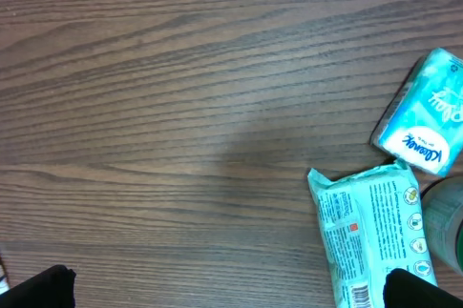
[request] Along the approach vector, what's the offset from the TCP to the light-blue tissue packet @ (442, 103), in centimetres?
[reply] 13.5
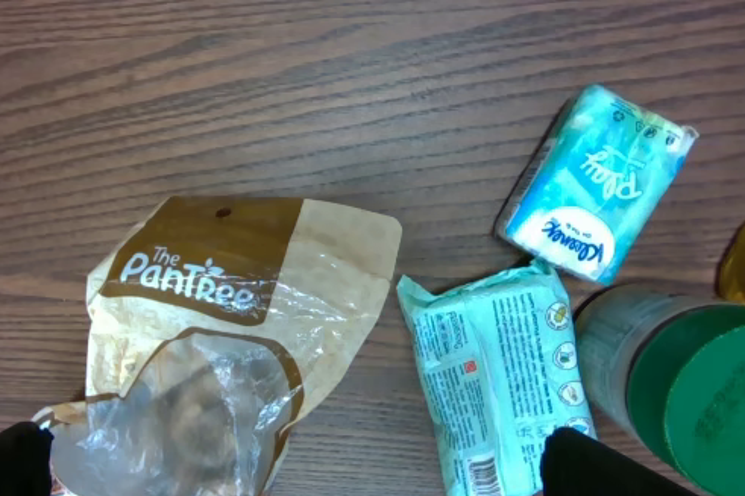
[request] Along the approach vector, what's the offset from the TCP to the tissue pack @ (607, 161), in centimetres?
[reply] 13.9
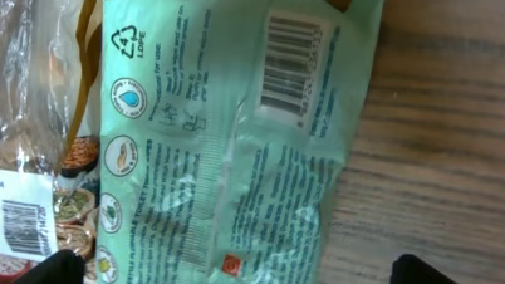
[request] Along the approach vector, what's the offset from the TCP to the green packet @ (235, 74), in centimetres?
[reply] 3.2
